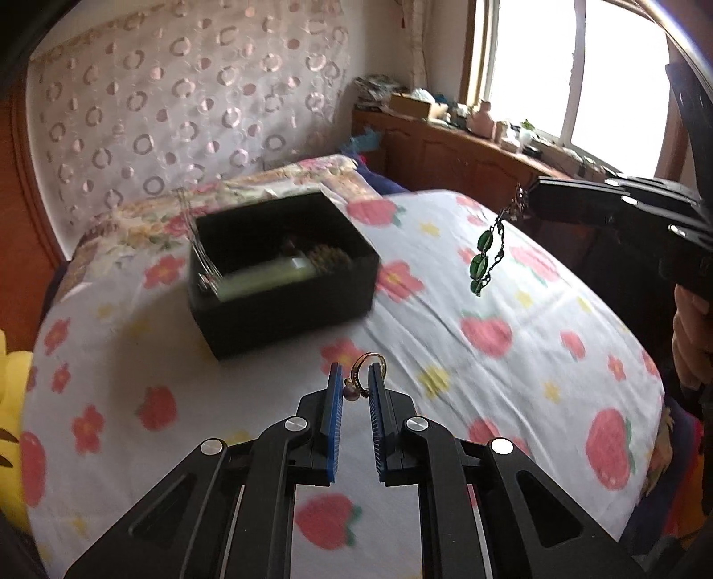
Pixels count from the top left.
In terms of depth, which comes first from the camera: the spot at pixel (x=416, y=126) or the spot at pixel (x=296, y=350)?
the spot at pixel (x=296, y=350)
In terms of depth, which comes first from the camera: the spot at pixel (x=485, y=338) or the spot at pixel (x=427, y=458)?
the spot at pixel (x=427, y=458)
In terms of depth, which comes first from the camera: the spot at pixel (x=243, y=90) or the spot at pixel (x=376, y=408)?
the spot at pixel (x=376, y=408)
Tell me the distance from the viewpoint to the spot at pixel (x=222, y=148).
1532 millimeters
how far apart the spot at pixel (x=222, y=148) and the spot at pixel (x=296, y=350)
1958 millimeters
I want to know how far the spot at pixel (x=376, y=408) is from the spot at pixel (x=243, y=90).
2054 millimeters
